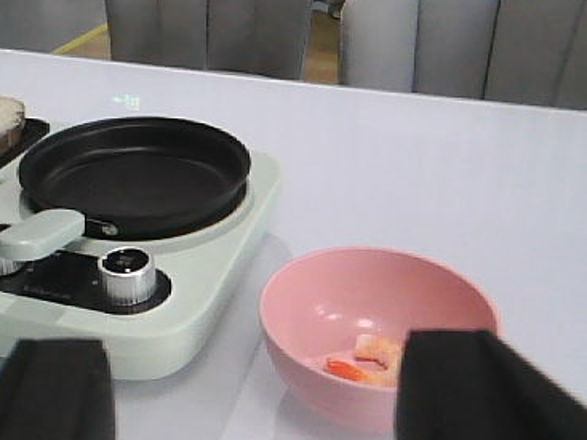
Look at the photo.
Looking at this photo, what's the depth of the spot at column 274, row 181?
Approx. 58.3 cm
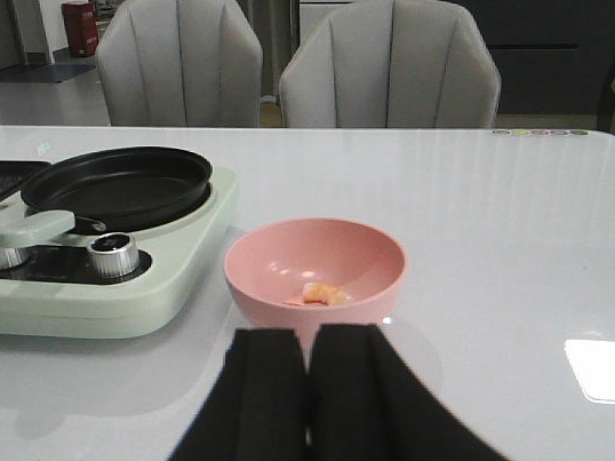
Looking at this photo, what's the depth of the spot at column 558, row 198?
Approx. 63.9 cm
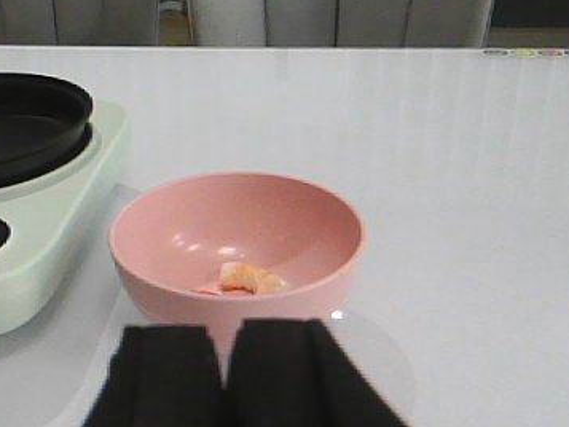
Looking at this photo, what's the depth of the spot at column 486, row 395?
Approx. 39.0 cm
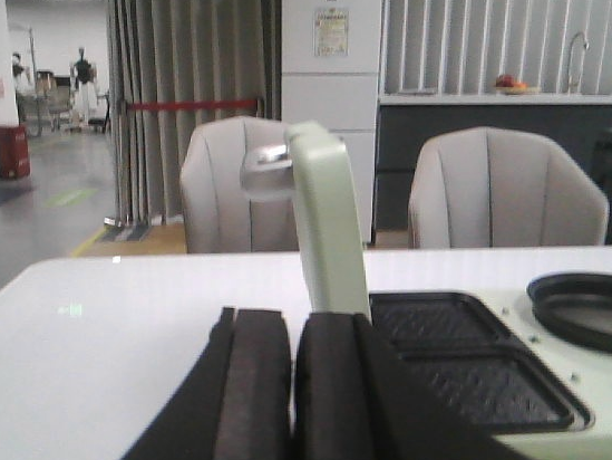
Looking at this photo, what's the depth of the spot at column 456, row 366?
Approx. 45.4 cm
